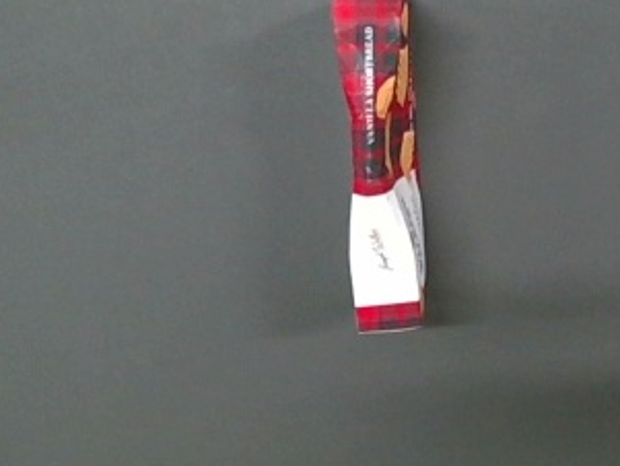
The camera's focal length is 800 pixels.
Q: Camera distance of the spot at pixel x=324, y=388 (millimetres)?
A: 624 mm from the camera.
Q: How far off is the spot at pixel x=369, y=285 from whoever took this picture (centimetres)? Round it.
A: The camera is 52 cm from the spot at pixel x=369, y=285.
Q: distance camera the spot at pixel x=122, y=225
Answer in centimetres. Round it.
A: Estimated at 61 cm.
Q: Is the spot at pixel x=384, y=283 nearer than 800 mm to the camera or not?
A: Yes.
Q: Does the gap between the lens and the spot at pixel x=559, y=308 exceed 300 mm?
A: Yes.
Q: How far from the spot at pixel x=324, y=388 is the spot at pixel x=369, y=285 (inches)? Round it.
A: Around 5 in, point to point.
